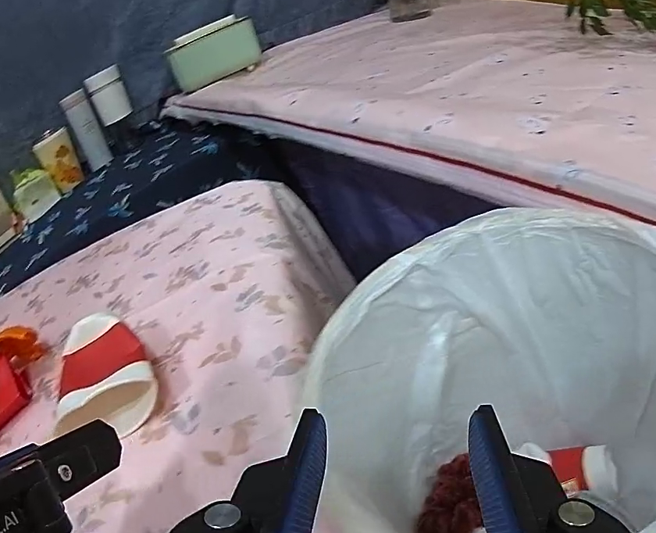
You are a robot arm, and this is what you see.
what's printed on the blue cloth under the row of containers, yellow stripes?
no, light leaf-like shapes
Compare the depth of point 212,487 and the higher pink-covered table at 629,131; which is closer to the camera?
Point 212,487
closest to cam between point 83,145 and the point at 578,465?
The point at 578,465
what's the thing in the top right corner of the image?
green plant leaves
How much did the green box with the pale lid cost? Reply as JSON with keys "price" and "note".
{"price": null, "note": "can't tell the price from a photo"}
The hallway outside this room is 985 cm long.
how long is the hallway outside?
The hallway is 985 cm long.
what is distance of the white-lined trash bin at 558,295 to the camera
0.321 meters
